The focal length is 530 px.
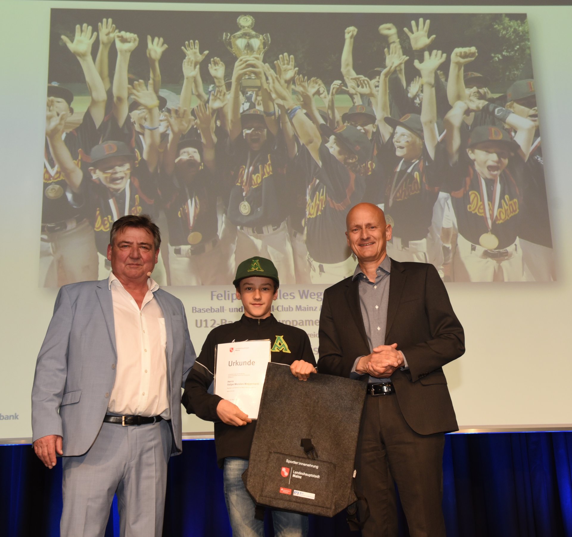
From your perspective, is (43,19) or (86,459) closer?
(86,459)

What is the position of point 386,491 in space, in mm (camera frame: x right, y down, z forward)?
(400, 893, 2127)

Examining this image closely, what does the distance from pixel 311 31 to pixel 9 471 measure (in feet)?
11.7

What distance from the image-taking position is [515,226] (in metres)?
3.45

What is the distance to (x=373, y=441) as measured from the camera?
215 centimetres

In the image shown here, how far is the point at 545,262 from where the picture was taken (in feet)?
11.2

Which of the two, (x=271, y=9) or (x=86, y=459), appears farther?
(x=271, y=9)

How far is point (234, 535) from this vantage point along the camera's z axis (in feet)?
7.45

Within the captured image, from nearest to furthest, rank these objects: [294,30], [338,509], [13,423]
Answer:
[338,509] < [13,423] < [294,30]

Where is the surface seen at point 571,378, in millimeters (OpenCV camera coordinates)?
(1762, 680, 3289)

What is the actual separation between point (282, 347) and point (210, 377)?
0.36m

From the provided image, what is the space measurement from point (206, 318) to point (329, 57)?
1.94 meters

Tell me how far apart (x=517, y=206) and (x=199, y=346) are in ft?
7.36

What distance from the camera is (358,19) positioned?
370cm

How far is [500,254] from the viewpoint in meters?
3.40

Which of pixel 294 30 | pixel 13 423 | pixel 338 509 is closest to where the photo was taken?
pixel 338 509

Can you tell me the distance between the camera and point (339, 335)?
2.37 metres

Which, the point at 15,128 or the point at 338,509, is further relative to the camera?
the point at 15,128

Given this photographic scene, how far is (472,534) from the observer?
11.8 feet

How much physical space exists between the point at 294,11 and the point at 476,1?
1.30m

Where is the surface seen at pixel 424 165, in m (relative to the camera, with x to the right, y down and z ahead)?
(0.91, -0.68, 3.52)

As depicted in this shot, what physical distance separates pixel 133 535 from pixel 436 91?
3.17 meters

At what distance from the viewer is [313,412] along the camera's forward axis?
214 cm
